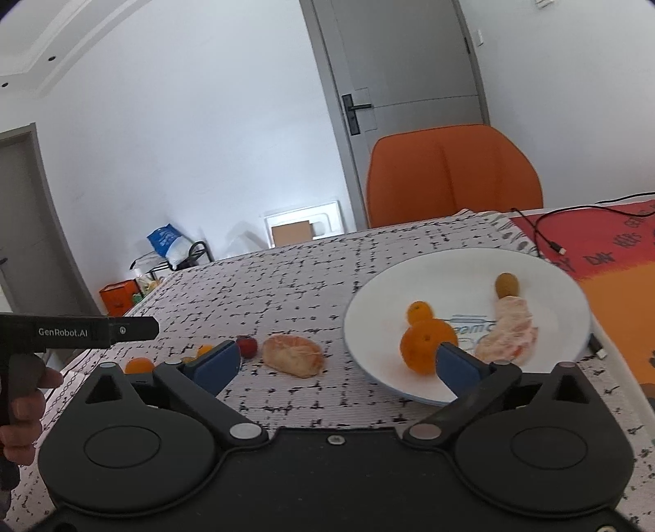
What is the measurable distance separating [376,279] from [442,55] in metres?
1.673

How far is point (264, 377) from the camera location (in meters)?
0.266

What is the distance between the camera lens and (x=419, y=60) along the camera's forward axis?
4.457 feet

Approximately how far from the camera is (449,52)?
1308 millimetres

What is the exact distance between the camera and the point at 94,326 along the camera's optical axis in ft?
0.509

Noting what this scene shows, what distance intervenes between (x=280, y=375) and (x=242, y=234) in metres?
1.784

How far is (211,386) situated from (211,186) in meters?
1.973

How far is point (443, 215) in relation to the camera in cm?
75.9

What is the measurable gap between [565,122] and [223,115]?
5.814ft

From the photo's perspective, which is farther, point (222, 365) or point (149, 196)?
point (149, 196)

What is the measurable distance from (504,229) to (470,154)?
1.395ft

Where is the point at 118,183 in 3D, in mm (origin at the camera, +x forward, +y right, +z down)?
(1844, -1679, -664)

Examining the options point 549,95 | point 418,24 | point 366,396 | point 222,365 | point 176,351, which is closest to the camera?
point 222,365

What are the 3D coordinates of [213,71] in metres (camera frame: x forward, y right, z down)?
(1.477, -0.758, -1.224)

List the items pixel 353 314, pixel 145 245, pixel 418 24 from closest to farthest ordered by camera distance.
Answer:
pixel 353 314
pixel 418 24
pixel 145 245

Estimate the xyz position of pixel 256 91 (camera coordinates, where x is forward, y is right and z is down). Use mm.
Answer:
(1531, -470, -1043)

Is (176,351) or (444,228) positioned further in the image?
(444,228)

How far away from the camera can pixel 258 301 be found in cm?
39.2

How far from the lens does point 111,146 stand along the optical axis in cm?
171.5

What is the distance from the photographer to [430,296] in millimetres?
298

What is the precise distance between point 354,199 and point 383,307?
1.535m

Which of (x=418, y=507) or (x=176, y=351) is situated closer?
(x=418, y=507)

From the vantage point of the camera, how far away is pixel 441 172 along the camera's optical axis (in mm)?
756
